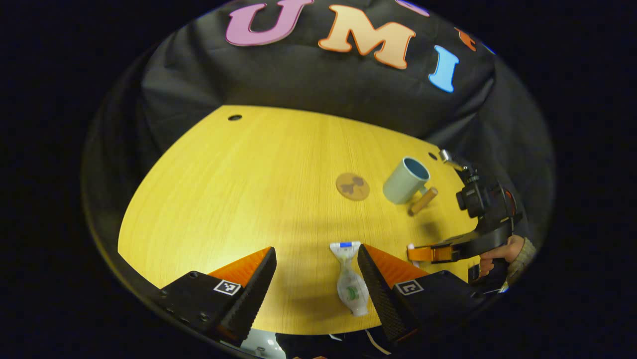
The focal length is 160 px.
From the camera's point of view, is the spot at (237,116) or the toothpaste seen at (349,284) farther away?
spot at (237,116)

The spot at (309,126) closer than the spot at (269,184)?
no

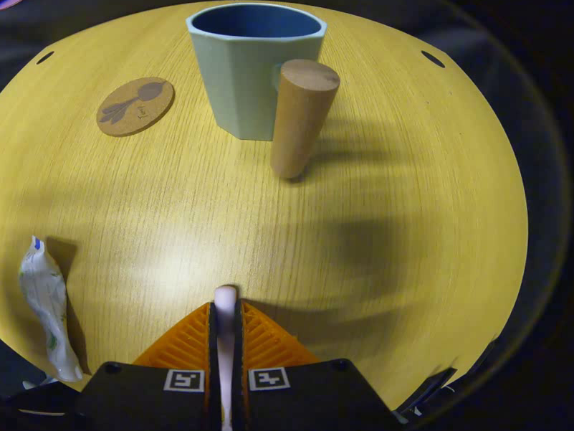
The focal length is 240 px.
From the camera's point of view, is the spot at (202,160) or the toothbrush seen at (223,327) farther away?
spot at (202,160)

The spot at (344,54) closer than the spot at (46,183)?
no

